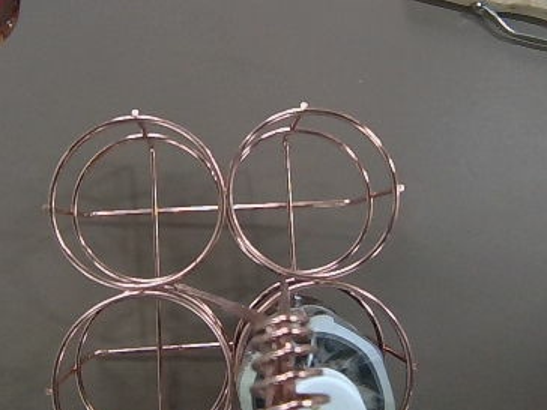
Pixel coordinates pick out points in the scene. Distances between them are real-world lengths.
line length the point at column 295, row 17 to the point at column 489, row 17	163 mm
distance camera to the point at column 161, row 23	492 mm
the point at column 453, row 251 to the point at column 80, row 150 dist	278 mm
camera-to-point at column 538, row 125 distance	563 mm
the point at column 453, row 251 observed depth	527 mm
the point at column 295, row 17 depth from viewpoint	521 mm
